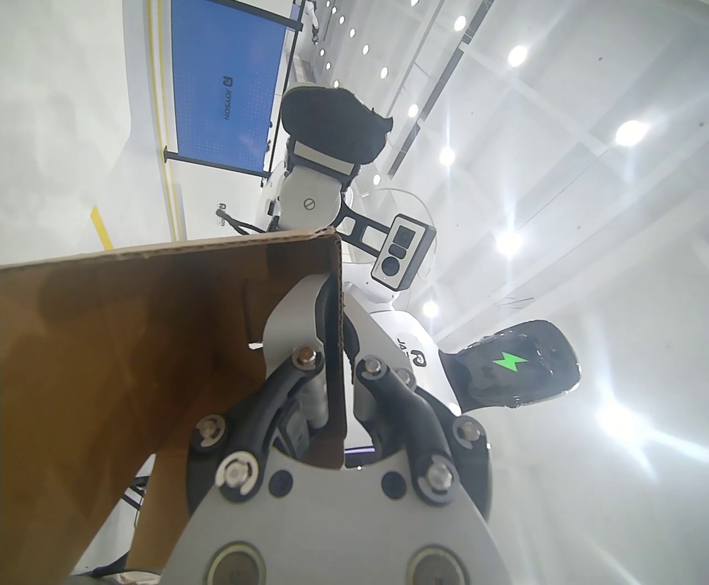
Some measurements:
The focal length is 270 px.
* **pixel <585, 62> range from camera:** 300 centimetres.
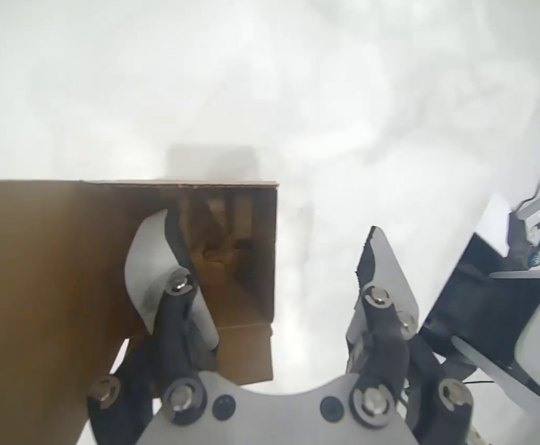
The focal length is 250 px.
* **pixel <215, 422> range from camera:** 5 centimetres.
